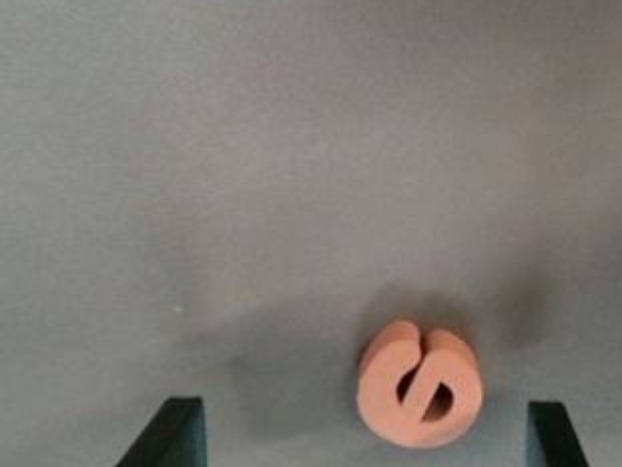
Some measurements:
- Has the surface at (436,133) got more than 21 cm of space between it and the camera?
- No
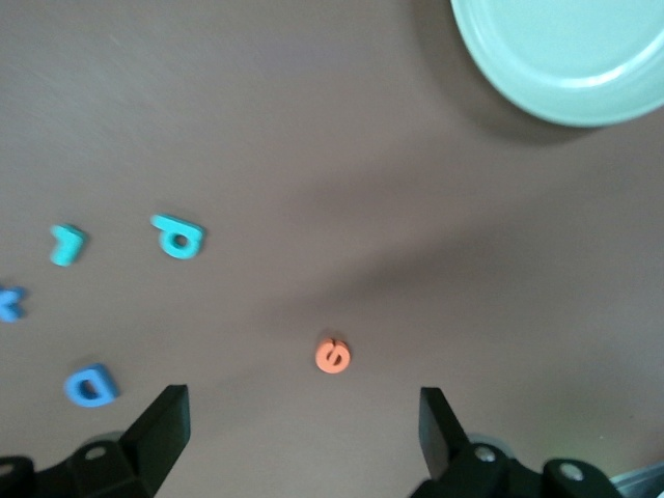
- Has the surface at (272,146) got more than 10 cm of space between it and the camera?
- Yes
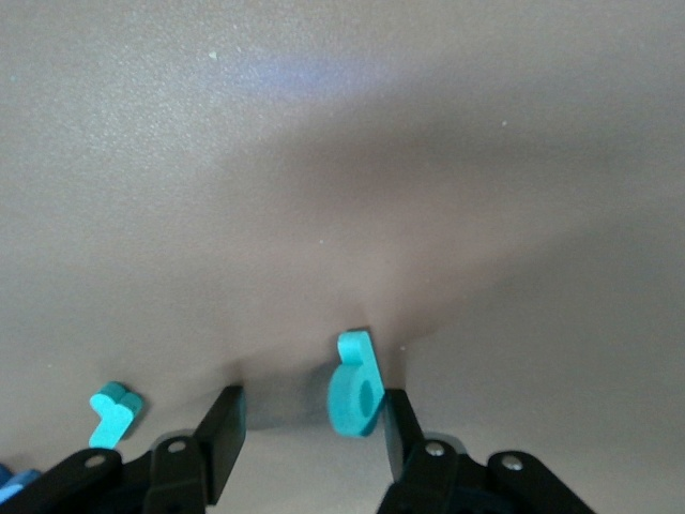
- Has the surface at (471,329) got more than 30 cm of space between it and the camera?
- No
